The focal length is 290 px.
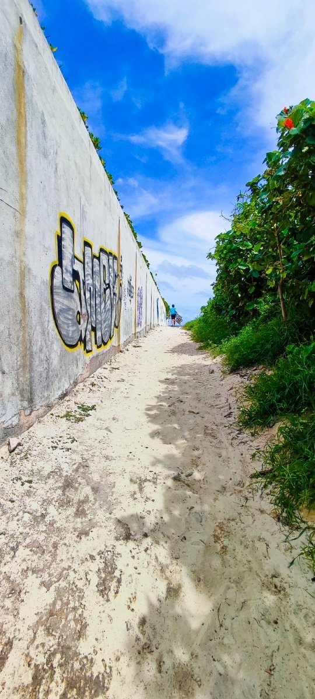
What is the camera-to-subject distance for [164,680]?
45.2 inches

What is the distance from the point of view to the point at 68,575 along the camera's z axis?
1.45m

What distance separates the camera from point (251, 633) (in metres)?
1.27

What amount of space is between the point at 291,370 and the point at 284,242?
6.18 feet

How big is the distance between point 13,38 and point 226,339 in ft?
16.8

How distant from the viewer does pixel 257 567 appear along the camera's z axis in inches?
60.1

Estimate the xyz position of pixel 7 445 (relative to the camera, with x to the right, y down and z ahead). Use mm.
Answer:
(-1087, 701, 2127)

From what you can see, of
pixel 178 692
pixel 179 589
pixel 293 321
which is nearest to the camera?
pixel 178 692

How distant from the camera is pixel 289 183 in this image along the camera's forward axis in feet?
8.15

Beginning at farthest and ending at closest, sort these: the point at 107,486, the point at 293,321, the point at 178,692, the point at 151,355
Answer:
the point at 151,355 > the point at 293,321 > the point at 107,486 > the point at 178,692

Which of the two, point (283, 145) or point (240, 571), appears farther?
point (283, 145)

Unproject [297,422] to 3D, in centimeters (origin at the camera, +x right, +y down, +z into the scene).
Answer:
(105, 54, 219)

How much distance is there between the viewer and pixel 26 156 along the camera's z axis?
228 cm

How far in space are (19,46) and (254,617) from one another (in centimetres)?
386

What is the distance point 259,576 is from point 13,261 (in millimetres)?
2465

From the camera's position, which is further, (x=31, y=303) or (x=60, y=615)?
(x=31, y=303)

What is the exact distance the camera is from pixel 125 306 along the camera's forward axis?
24.1 feet

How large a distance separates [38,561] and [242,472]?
4.78 feet

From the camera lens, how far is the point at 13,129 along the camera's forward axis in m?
2.10

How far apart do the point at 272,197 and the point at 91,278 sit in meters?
2.47

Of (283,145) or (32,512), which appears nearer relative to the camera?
(32,512)

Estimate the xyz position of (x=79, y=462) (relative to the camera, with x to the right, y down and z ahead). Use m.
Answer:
(-0.61, 0.88, 2.26)

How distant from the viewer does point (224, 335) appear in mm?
6438
